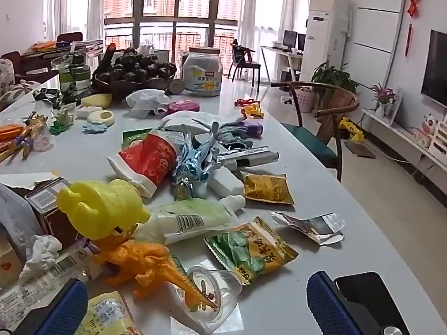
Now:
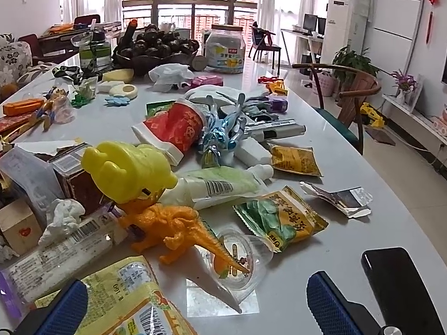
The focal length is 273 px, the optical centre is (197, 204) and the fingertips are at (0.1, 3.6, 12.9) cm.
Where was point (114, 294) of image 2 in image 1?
[91, 329]
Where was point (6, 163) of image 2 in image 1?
out of view
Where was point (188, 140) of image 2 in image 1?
[162, 172]
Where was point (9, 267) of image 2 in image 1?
out of view
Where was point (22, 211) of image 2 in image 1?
[3, 246]
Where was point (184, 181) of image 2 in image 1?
[156, 216]
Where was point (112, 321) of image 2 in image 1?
out of view
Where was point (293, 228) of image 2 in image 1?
[263, 260]
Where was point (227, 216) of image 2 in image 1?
[198, 249]
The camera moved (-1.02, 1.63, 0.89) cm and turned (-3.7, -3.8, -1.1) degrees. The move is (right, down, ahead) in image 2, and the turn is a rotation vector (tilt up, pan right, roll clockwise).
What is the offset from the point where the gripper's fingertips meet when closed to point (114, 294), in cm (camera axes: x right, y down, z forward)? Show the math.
In image 1: (91, 329)
Lens distortion: too large to triangulate
Depth ≈ 17.1 cm
Right of the camera ≈ -5.6 cm
Down from the camera ≈ 6.1 cm
Offset = (right, down, depth) - fingertips = (-5.6, 6.1, 17.1) - (0.1, 3.6, 12.9) = (-5.7, 2.5, 4.2) cm
Between the fingers? no
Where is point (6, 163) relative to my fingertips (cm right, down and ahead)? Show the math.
In image 1: out of view, so can't triangulate
Depth ≈ 22.3 cm
Right of the camera ≈ -19.2 cm
Down from the camera ≈ -4.1 cm
Offset = (right, down, depth) - fingertips = (-19.2, -4.1, 22.3) - (0.1, 3.6, 12.9) = (-19.3, -7.7, 9.4) cm
Between the fingers? no
